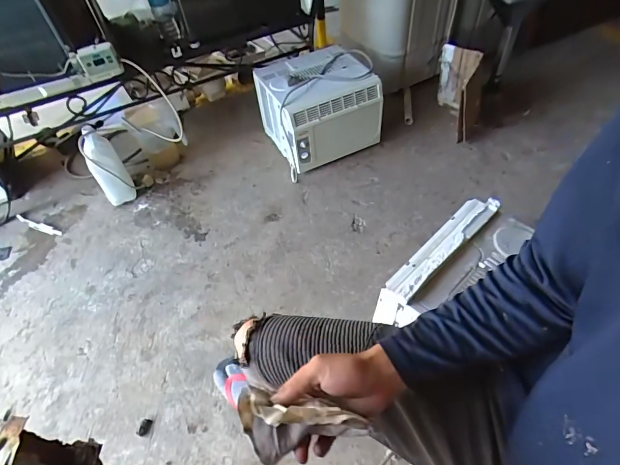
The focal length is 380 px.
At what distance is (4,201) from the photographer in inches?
60.46

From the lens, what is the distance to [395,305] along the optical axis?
36.23 inches

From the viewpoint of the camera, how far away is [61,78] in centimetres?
121.3

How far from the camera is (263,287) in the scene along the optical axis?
4.107 ft

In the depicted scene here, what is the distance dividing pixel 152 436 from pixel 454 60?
1.734 m

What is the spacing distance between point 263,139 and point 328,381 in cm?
143.6

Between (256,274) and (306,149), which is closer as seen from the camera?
(256,274)

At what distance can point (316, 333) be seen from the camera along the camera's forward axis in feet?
1.825

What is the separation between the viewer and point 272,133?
1.625m

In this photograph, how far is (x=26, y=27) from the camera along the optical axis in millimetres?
1094

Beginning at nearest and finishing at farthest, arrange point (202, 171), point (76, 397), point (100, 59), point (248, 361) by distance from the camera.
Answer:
1. point (248, 361)
2. point (76, 397)
3. point (100, 59)
4. point (202, 171)

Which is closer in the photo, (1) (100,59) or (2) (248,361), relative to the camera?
(2) (248,361)

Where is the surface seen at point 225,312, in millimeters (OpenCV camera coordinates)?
(-273, 258, 1220)

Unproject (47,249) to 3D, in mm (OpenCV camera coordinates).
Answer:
(-986, 62, 1412)

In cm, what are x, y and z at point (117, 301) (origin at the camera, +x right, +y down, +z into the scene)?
(-64.3, 23.0, 125.6)

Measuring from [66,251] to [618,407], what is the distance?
1574 mm

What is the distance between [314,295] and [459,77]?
113.6cm

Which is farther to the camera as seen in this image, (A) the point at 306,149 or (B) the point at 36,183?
(B) the point at 36,183

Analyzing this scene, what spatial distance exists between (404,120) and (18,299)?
1.658 metres

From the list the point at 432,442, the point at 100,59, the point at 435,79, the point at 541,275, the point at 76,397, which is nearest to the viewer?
the point at 541,275

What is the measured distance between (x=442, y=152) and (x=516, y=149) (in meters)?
0.301

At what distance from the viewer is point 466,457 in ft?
1.502

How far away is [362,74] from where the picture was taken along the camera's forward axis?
1.443 meters
